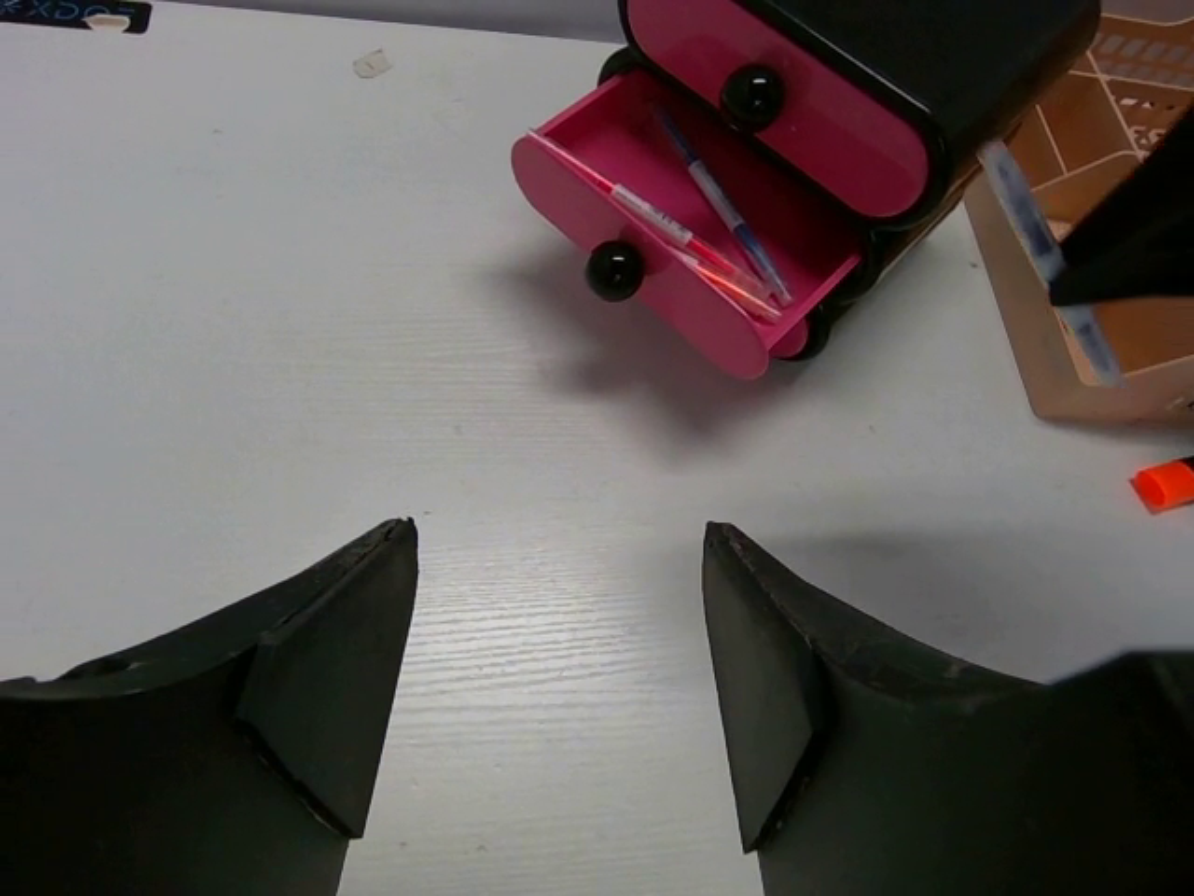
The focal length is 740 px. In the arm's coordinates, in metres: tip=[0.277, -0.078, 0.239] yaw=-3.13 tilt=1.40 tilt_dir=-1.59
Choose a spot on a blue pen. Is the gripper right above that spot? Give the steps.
Blue pen: at (698, 172)
Where the gripper would land: (479, 721)
Offset right in the image ≈ 0.096 m
Offset up in the image ≈ 0.285 m
Image right, in the arm's axes = (cos(yaw), sin(yaw)) = (cos(-3.13), sin(-3.13)) = (-1.000, -0.012)
Image up, in the arm's axes = (-sin(yaw), cos(yaw)) = (0.012, -1.000)
Move = offset right × image right + offset up × image up = 0.096 × (-1.000, -0.012) + 0.285 × (0.012, -1.000) = (-0.093, -0.286) m
Goal = tip + move = (0.277, -0.078) + (-0.093, -0.286) = (0.184, -0.364) m
Length of the move = √((-0.093)² + (-0.286)²) = 0.301 m
Lined up (within 0.02 m)? 0.301 ≥ 0.02, so no
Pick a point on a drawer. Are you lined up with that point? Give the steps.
Drawer: at (610, 131)
Where the gripper would land: (479, 721)
Offset right in the image ≈ 0.046 m
Offset up in the image ≈ 0.310 m
Image right, in the arm's axes = (cos(yaw), sin(yaw)) = (cos(-3.13), sin(-3.13)) = (-1.000, -0.012)
Image up, in the arm's axes = (-sin(yaw), cos(yaw)) = (0.012, -1.000)
Move = offset right × image right + offset up × image up = 0.046 × (-1.000, -0.012) + 0.310 × (0.012, -1.000) = (-0.042, -0.311) m
Goal = tip + move = (0.277, -0.078) + (-0.042, -0.311) = (0.235, -0.389) m
Length of the move = √((-0.042)² + (-0.311)²) = 0.314 m
Lined up (within 0.02 m)? 0.314 ≥ 0.02, so no
